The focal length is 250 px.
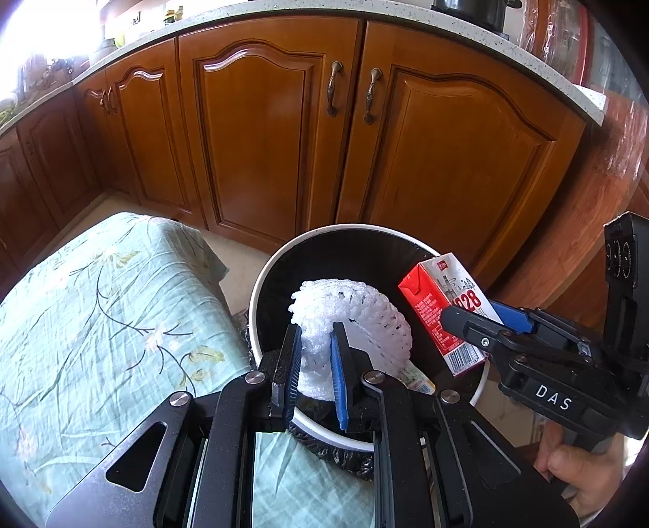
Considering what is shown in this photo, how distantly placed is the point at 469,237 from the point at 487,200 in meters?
0.10

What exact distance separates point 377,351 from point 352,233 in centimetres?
13.3

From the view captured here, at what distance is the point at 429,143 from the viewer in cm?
38.3

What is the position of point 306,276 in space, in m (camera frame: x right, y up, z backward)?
(-0.005, -0.009, -0.240)

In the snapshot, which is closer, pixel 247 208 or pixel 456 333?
pixel 456 333

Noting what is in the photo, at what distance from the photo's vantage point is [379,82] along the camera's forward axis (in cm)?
33.6

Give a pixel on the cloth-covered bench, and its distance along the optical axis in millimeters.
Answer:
[102,309], 184 millimeters

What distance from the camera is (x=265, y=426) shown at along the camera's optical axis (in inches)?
2.50

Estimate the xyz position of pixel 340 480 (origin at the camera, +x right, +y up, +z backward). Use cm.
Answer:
(1.9, -14.3, -12.2)

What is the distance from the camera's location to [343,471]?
128 millimetres

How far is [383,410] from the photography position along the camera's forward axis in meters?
0.06

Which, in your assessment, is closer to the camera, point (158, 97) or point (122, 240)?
point (122, 240)

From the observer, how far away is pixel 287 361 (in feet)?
0.28

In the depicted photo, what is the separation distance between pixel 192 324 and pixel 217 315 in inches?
0.94

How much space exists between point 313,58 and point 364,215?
0.36 m

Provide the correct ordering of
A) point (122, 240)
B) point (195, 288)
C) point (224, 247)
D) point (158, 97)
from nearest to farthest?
point (195, 288) < point (122, 240) < point (158, 97) < point (224, 247)

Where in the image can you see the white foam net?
(359, 318)

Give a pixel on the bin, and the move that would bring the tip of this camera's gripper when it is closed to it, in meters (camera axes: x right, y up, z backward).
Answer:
(260, 293), offset (-0.037, 0.016, -0.047)

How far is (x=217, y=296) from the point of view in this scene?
0.793 ft

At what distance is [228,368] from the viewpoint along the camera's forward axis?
0.542 feet
